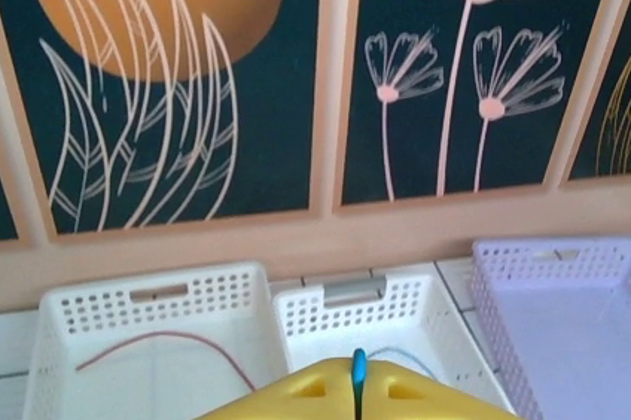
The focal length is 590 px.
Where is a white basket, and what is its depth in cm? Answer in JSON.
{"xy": [402, 315], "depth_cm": 75.4}
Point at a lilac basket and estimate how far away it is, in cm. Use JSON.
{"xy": [610, 359], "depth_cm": 74.4}
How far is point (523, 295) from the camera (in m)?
0.824
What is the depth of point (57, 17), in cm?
56.0
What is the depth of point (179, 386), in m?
0.667
